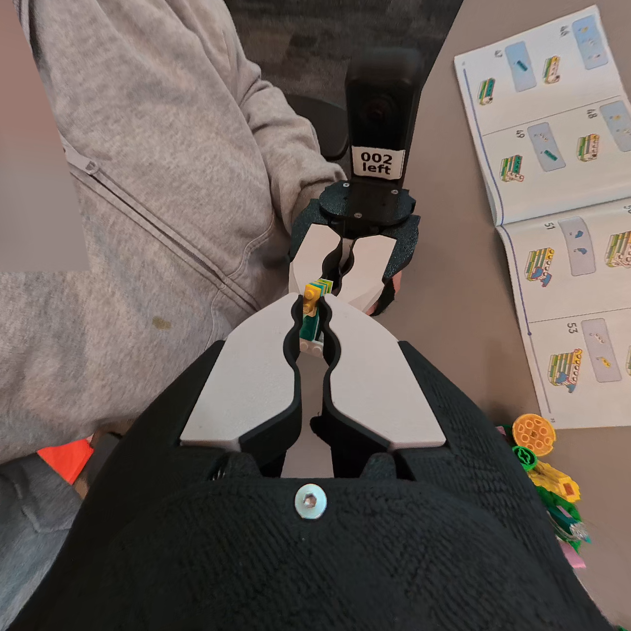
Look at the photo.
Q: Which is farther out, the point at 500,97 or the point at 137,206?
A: The point at 500,97.
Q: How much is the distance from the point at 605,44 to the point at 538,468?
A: Approximately 39 centimeters.
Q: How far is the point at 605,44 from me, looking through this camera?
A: Approximately 26 centimeters.
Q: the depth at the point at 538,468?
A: Approximately 21 centimeters.
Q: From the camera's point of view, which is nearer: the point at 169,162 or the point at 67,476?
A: The point at 169,162.
